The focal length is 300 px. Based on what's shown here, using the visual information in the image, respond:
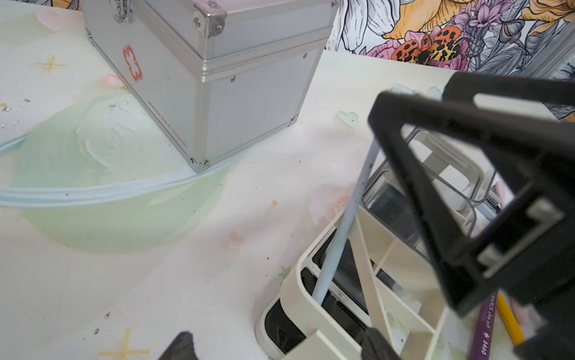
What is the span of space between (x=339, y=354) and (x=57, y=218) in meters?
0.250

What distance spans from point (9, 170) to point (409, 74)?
609mm

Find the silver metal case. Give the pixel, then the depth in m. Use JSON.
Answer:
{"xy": [216, 60], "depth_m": 0.226}

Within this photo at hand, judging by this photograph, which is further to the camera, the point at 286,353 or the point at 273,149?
the point at 273,149

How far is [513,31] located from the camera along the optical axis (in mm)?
637

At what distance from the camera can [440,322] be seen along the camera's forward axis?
0.165 metres

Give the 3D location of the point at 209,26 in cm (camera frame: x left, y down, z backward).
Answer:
(5.3, -9.8, -20.2)

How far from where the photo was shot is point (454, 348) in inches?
11.13

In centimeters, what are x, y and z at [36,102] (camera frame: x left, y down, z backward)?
(26.9, -7.8, -31.4)

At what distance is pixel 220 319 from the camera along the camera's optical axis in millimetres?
241

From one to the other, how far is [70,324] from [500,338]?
382 mm

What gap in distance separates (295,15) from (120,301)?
26.3cm

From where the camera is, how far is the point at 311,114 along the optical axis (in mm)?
429

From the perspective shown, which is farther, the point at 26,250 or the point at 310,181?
the point at 310,181

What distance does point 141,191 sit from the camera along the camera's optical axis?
287mm

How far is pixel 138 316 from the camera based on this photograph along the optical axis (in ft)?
0.744

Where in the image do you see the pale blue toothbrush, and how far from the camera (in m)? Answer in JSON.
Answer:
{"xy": [344, 227], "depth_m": 0.185}

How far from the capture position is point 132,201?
0.279m

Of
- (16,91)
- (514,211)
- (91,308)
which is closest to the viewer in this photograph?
(514,211)

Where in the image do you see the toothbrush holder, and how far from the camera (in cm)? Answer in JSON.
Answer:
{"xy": [291, 291], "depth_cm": 17.1}
